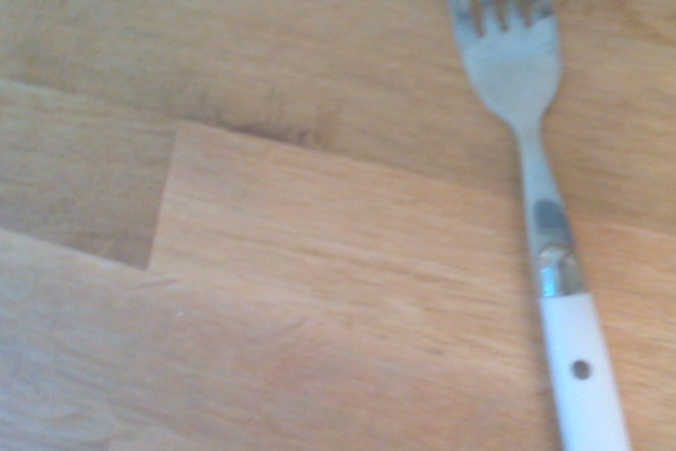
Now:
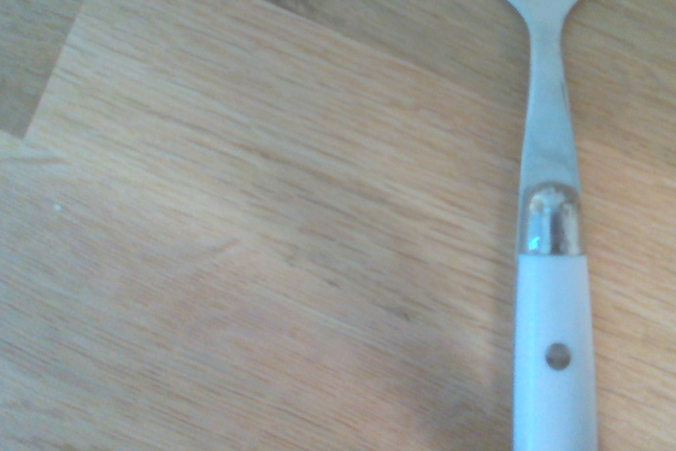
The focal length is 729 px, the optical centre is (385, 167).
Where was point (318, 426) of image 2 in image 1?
[390, 439]
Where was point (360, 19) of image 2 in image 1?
[363, 146]
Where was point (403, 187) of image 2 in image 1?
[416, 260]
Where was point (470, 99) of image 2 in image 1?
[451, 189]
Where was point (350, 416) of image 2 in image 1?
[410, 429]
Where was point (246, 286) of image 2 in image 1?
[320, 349]
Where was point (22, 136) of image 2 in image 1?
[146, 268]
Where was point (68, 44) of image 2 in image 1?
[164, 199]
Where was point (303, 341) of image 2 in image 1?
[367, 381]
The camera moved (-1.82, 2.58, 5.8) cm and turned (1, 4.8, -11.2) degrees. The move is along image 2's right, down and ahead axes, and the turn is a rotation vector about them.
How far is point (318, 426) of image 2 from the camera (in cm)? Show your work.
Match in image 1: (390, 439)
Lens distortion: small
With the camera's turn undone = (390, 439) rotated by (-1, -4.8, 11.2) degrees = (274, 445)
Shift in x = 274 - 318 = -44 px
Pixels from centre = 274 - 385 = -111 px
Depth = (focal length * move right - pixels from centre * move ahead) / shift = (729 * (-1.82) - (-111) * 5.8) / (-44) = (-1326.78 - (-643.8)) / (-44) = -682.98 / (-44) = 15.5 cm
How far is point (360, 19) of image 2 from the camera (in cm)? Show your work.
Match in image 1: (363, 146)
Lens distortion: small
With the camera's turn undone = (363, 146) rotated by (-1, -4.8, 11.2) degrees = (305, 149)
Shift in y = 149 - 19 = 130 px
Pixels from centre = 149 - 167 = -18 px
Depth = (focal length * move down - pixels from centre * move ahead) / shift = (729 * 2.58 - (-18) * 5.8) / 130 = (1880.82 - (-104.4)) / 130 = 1985.22 / 130 = 15.3 cm
